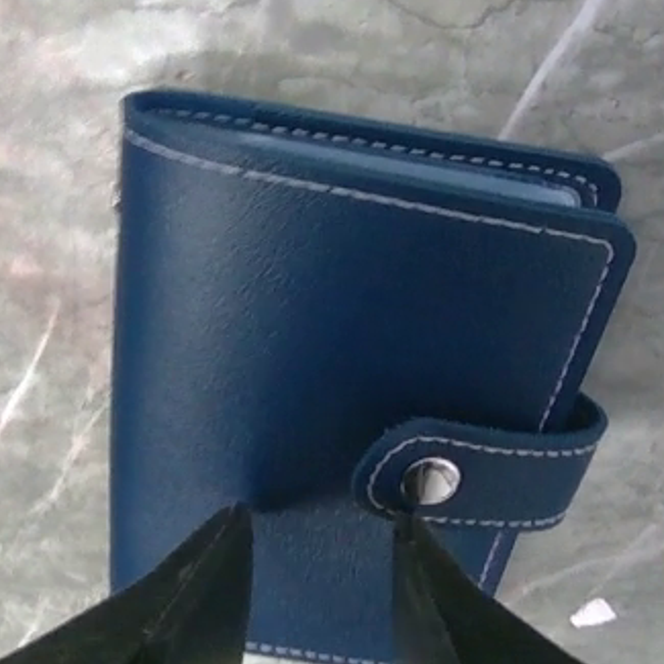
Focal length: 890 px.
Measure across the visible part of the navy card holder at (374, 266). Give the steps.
Physical size: about 8.0 cm
Edge pixels: (114, 353), (602, 434)
Apparent size = sqrt((602 - 114)^2 + (434 - 353)^2) = 495 px
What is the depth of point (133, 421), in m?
0.15
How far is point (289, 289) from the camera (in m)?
0.13
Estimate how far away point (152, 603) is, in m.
0.10
